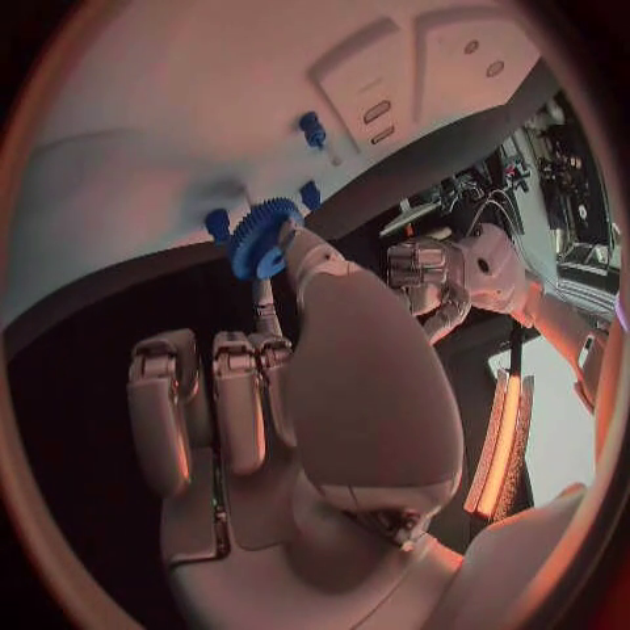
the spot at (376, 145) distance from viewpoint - 14 centimeters
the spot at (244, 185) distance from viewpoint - 13 centimeters
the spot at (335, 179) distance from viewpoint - 19 centimeters
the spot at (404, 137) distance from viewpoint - 14 centimeters
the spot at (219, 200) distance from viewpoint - 13 centimeters
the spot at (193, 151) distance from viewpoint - 7 centimeters
